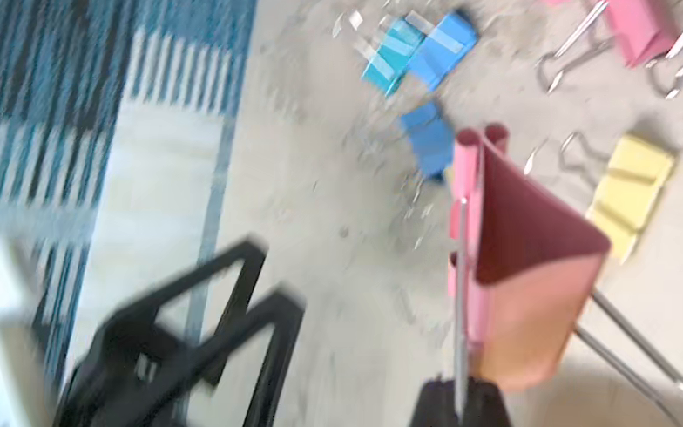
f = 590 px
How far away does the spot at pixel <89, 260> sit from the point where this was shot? about 70 cm
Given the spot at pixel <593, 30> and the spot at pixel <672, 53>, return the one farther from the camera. the spot at pixel <593, 30>
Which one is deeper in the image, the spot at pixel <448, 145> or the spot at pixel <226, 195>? the spot at pixel <226, 195>
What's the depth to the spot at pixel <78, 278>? about 69 cm
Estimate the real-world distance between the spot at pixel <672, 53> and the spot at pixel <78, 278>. about 62 cm
